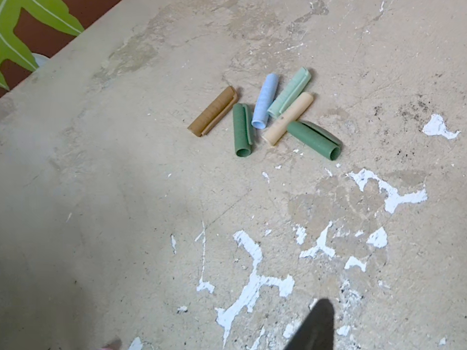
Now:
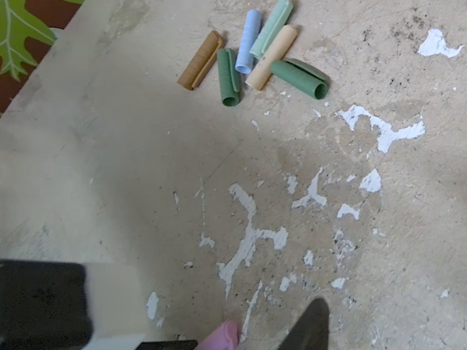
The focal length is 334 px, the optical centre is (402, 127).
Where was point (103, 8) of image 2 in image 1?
[103, 45]
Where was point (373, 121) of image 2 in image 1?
[381, 185]
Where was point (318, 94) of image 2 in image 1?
[332, 156]
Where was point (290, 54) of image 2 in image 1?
[304, 117]
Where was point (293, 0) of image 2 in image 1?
[310, 70]
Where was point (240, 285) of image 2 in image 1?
[240, 331]
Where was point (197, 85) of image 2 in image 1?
[206, 132]
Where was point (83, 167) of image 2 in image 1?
[60, 201]
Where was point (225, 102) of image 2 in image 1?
[238, 152]
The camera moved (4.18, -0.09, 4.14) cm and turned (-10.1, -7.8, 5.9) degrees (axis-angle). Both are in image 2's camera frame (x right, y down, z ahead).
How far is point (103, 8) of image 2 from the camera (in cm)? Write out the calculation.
Same point in image 1: (103, 45)
Lens distortion: small, but non-square pixels can throw off triangulation
Depth ≈ 45.2 cm
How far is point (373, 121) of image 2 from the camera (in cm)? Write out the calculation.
Same point in image 1: (381, 185)
Lens distortion: small
With the camera's turn undone = (381, 185) rotated by (10.1, 7.8, -5.9) degrees = (430, 125)
Shift in x = 430 - 373 = 57 px
Pixels from centre = 430 - 402 = 28 px
Depth = (focal length × move right - pixels from centre × move ahead) / shift = (334 × 4.18 - 28 × 4.14) / 57 = (1396.12 - 115.92) / 57 = 1280.2 / 57 = 22.5 cm
